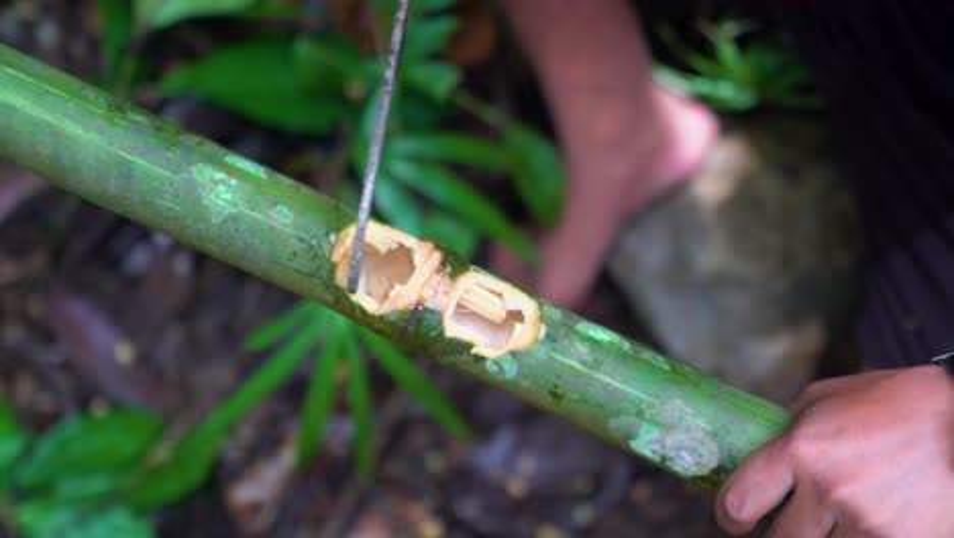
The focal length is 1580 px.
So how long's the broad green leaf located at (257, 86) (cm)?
My estimate is 15 cm.

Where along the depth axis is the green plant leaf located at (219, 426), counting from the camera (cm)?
It's about 127 cm away.

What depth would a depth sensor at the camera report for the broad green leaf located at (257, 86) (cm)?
134 cm.

